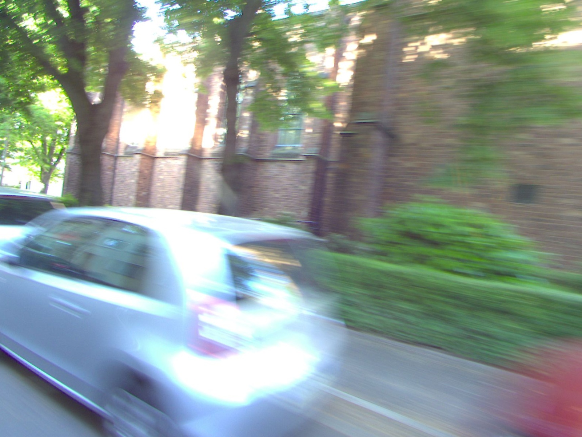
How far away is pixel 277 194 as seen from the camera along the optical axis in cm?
2136

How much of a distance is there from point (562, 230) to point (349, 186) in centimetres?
675

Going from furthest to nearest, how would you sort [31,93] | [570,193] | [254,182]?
[254,182]
[31,93]
[570,193]

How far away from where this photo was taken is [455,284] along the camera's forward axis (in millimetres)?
4603

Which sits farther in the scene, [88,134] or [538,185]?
[88,134]

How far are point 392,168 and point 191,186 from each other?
50.9ft

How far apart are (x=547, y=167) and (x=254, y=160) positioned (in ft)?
50.5

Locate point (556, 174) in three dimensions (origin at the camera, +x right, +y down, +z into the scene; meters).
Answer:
(7.70, -1.21, 10.37)

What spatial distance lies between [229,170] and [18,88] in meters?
9.26

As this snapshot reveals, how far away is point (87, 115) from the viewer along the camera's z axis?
1162cm

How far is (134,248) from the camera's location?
2.56 m

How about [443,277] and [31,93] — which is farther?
[31,93]

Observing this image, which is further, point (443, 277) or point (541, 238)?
point (541, 238)

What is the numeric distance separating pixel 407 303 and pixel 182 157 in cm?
2174

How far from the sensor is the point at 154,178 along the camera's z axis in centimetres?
2728

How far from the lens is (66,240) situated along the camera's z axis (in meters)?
2.74

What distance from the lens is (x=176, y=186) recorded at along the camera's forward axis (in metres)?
24.1

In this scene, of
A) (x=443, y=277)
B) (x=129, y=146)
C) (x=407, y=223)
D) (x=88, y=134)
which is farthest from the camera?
(x=129, y=146)

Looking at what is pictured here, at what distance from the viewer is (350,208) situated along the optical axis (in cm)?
1232

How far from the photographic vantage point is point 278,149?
856 inches

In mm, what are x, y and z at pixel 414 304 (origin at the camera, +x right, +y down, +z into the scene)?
(1677, 1125, 4836)

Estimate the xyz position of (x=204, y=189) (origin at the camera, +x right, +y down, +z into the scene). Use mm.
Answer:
(-5821, -1860, 24450)

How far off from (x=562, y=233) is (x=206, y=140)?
20.6 metres
